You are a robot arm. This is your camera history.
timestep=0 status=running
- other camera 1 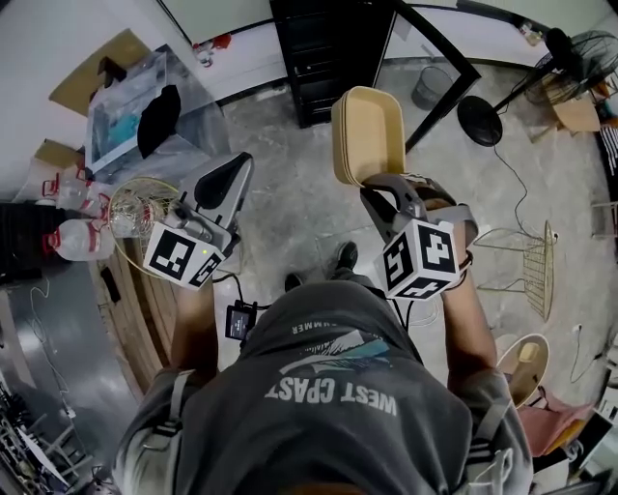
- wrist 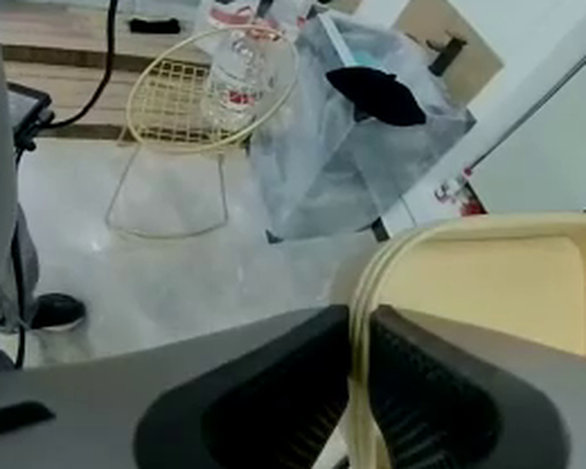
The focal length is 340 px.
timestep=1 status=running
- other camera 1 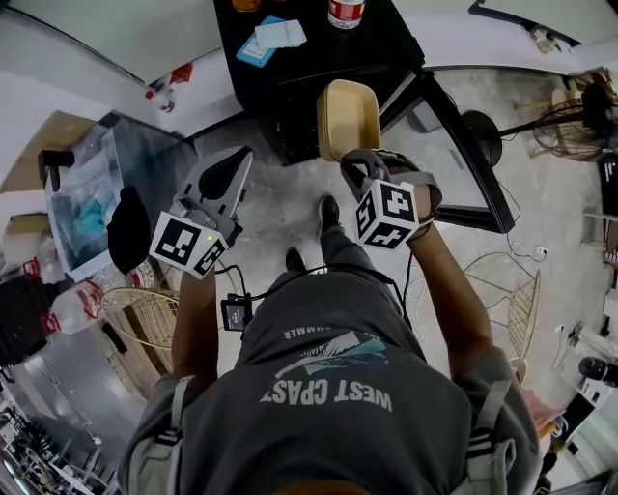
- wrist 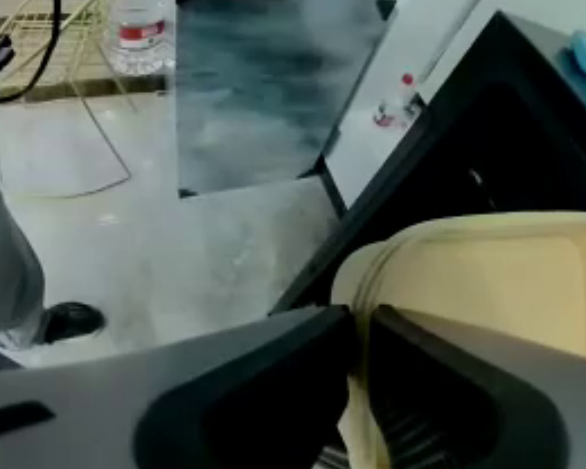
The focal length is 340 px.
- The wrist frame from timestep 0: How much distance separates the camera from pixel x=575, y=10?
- 0.652 meters
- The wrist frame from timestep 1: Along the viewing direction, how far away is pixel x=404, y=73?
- 0.937 meters
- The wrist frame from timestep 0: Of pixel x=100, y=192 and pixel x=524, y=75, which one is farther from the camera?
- pixel x=100, y=192
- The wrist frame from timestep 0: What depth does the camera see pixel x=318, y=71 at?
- 0.998 meters
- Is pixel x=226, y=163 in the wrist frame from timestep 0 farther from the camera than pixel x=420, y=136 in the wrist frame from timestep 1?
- yes
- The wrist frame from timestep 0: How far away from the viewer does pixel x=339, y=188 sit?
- 1.203 meters
